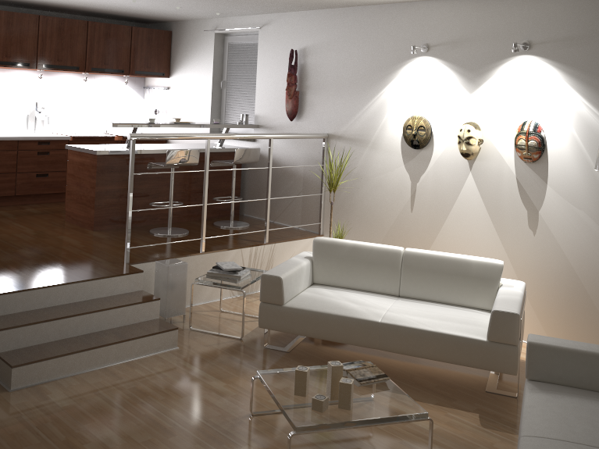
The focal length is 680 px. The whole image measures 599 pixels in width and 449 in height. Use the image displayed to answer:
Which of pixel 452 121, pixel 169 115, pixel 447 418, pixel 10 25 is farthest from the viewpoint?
pixel 169 115

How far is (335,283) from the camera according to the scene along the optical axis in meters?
5.53

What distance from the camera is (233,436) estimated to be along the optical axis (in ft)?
13.1

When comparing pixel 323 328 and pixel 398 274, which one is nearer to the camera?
pixel 323 328

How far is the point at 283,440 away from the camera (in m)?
3.99

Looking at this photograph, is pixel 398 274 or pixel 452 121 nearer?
pixel 398 274

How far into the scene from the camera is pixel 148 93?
9.33 metres

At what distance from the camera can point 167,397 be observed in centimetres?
442

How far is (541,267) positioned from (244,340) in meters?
2.38

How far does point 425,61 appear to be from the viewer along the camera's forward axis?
6.10 metres

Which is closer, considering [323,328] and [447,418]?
[447,418]

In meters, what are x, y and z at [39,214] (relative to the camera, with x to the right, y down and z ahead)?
(-2.83, -0.11, 7.49)

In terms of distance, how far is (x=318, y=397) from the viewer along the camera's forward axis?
378 cm

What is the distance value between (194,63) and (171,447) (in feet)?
18.9

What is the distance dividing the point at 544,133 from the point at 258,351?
2.75 meters

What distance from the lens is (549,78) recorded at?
5.31m

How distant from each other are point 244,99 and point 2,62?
2791 mm

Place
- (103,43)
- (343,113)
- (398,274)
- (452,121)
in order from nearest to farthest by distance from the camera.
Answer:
(398,274), (452,121), (343,113), (103,43)

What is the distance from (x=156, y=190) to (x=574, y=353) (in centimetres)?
456

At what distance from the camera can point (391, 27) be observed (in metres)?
6.33

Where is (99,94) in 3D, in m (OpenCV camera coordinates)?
(-2.70, -1.72, 9.01)

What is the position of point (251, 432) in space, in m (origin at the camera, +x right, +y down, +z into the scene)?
(-0.26, 1.12, 4.05)

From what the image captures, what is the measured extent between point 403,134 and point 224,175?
7.72 feet
